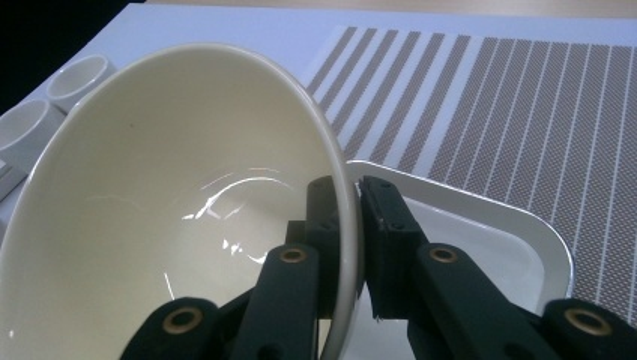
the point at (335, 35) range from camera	35 cm
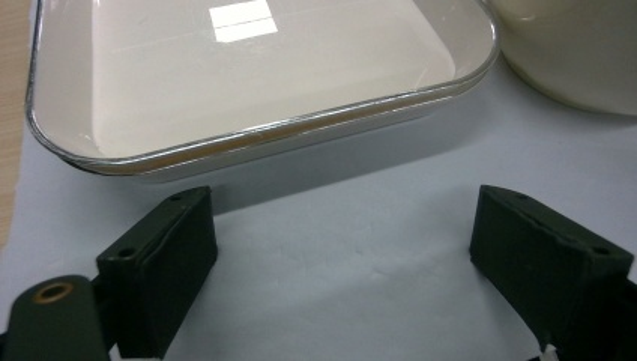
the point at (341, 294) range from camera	11 cm
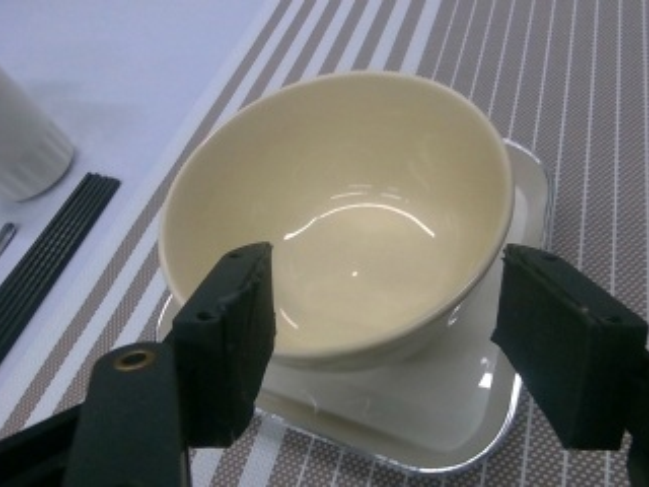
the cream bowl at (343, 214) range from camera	21 cm
